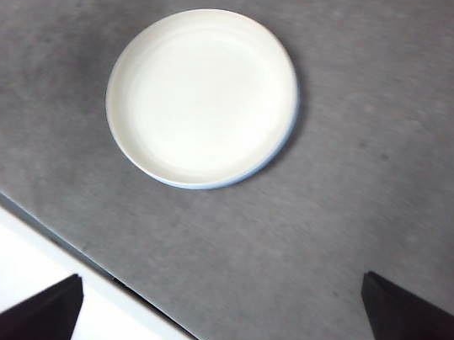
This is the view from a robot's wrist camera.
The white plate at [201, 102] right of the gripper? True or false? false
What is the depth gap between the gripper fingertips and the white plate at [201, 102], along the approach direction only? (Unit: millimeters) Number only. 331
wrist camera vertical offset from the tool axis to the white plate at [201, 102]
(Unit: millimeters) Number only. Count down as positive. -14
